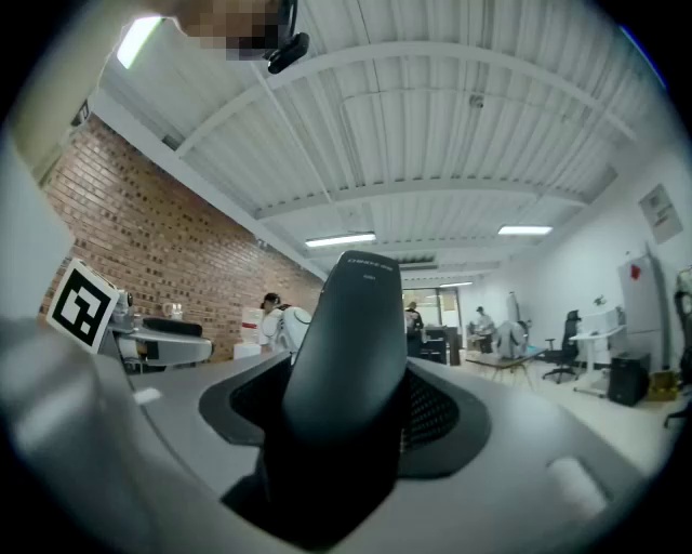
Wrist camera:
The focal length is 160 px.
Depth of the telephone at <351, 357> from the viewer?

84 mm

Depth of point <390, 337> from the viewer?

93 mm

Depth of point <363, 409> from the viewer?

69 mm

